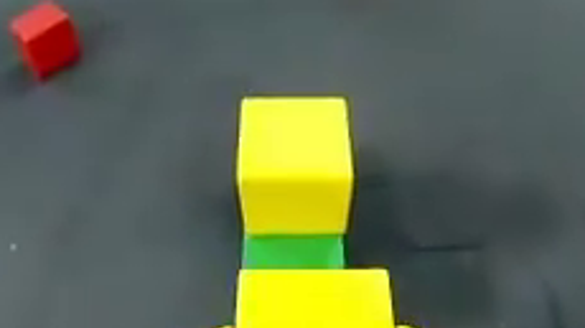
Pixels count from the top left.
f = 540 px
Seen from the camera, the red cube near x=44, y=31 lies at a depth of 269 mm.
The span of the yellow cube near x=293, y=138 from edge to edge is 30 mm.
